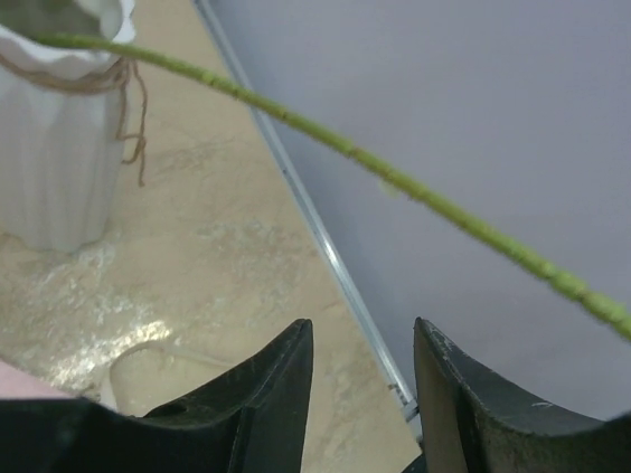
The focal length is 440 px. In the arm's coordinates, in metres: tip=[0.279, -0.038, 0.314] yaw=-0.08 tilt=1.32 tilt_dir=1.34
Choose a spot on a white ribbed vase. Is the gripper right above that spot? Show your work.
White ribbed vase: at (56, 134)
Where the gripper would land: (190, 410)
Offset right in the picture ≈ -0.118 m
Offset up in the picture ≈ 0.112 m
Picture right, in the arm's axes = (cos(yaw), sin(yaw)) = (cos(-0.08), sin(-0.08)) = (0.997, -0.080)
Picture up, in the arm's axes = (-sin(yaw), cos(yaw)) = (0.080, 0.997)
Move = offset right * picture right + offset up * picture up = -0.118 * (0.997, -0.080) + 0.112 * (0.080, 0.997) = (-0.109, 0.121) m
Target = tip + move = (0.279, -0.038) + (-0.109, 0.121) = (0.170, 0.083) m
Length of the move = sqrt((-0.109)^2 + 0.121^2) = 0.163 m
Lined up (within 0.02 m)? 0.163 >= 0.02, so no
